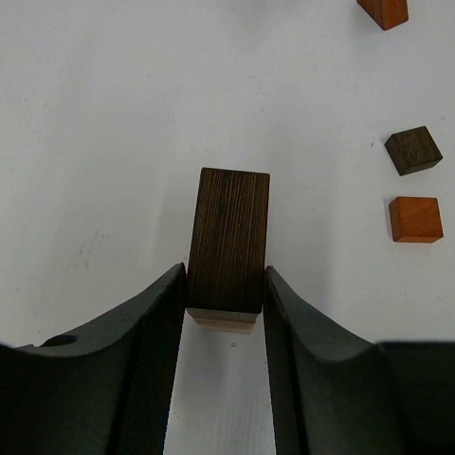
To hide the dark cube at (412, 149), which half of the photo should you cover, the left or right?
right
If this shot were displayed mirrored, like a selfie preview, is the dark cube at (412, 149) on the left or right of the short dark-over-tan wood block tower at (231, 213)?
left
